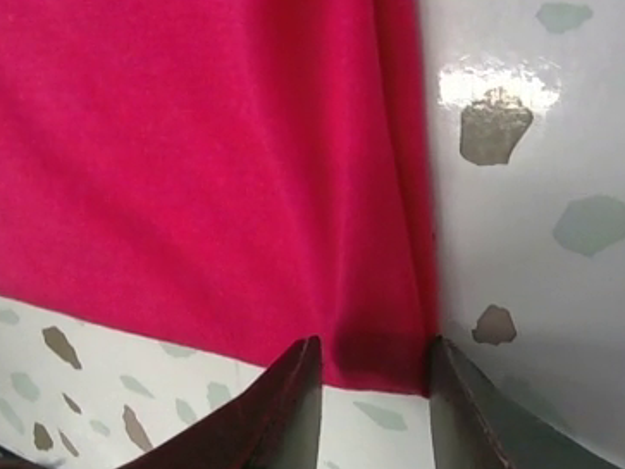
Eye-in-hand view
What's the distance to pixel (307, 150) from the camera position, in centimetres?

The camera is 13.5 cm from pixel (307, 150).

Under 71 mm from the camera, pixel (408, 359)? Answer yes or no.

No.

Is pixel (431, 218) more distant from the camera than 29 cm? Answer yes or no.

No.

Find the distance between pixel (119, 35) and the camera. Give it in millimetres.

Pixel (119, 35) sits about 151 mm away.

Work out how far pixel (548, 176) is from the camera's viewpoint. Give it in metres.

Maybe 0.118 m.

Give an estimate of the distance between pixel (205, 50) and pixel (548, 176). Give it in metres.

I'd say 0.072 m.

